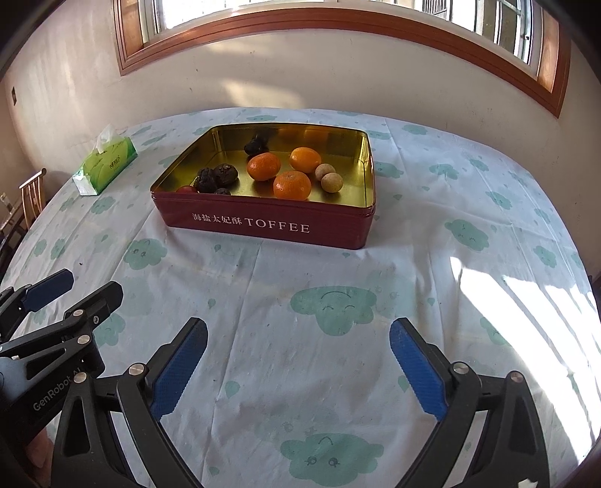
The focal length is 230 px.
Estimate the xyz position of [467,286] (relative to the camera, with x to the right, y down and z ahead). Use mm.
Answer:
(170, 32, 187)

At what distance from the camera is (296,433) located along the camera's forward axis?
0.405ft

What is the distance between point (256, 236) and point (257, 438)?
18.1 cm

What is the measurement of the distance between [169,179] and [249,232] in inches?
5.05

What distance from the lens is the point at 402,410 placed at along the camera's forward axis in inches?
5.00

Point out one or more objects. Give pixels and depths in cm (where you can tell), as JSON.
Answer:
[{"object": "green tissue box", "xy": [104, 167]}, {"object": "red toffee tin", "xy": [262, 225], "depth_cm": 21.5}]

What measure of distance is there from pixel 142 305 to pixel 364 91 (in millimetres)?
665

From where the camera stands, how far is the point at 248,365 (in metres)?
0.154

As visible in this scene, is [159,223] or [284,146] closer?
[159,223]

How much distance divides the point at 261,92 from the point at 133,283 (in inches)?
24.58

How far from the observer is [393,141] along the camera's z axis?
1.208 feet

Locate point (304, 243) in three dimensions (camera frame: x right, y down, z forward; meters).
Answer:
(0.005, -0.011, 0.223)

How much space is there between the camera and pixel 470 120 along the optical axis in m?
0.446

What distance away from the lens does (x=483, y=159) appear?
0.369 meters

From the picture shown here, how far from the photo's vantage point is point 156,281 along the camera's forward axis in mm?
198

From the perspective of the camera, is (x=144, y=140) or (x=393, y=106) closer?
(x=144, y=140)

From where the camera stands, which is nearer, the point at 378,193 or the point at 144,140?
the point at 378,193

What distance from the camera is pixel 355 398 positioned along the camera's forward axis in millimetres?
137
